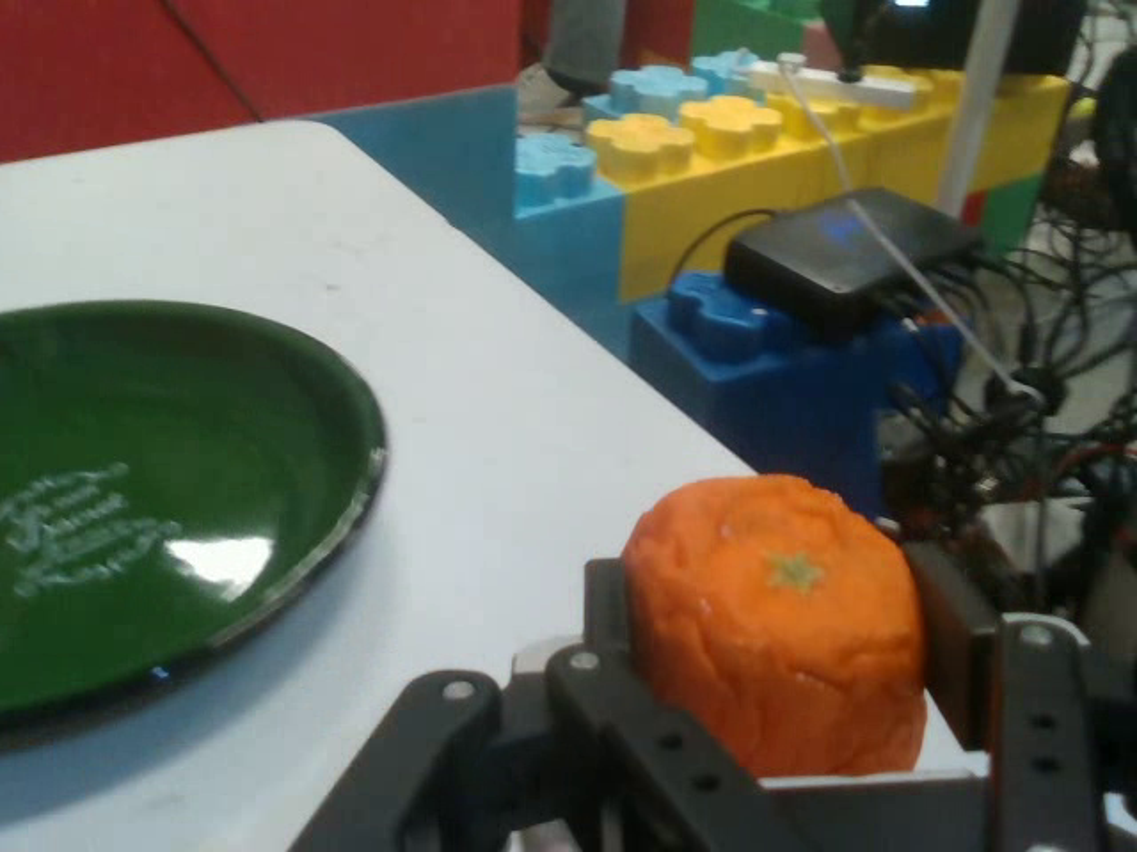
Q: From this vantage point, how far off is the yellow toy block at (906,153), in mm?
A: 1554mm
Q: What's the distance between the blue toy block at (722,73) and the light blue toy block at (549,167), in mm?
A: 458mm
